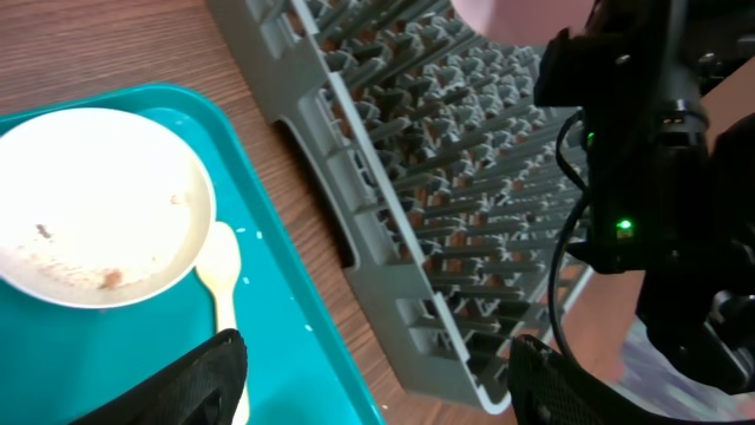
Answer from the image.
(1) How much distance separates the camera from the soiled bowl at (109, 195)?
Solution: 25.7 cm.
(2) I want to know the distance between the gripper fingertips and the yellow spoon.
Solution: 23.6 cm.
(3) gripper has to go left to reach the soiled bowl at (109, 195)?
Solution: Yep.
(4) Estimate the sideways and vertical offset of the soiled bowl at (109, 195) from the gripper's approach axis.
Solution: 18.2 cm left / 3.0 cm down.
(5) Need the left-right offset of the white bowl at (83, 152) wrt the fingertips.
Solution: 19.1 cm left.
